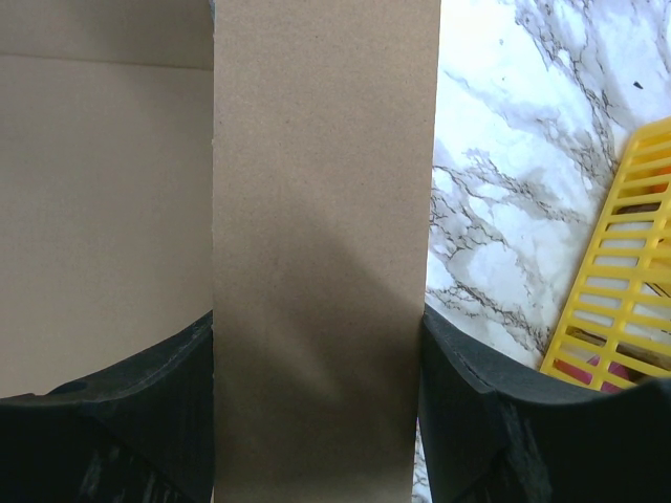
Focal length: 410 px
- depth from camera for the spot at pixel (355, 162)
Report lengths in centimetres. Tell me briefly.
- 11.1 centimetres.
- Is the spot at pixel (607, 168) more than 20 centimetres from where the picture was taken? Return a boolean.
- true
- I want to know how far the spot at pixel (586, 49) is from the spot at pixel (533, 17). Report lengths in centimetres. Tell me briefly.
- ~5.6 centimetres
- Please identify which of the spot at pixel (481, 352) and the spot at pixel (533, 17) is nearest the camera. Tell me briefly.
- The spot at pixel (481, 352), I think.
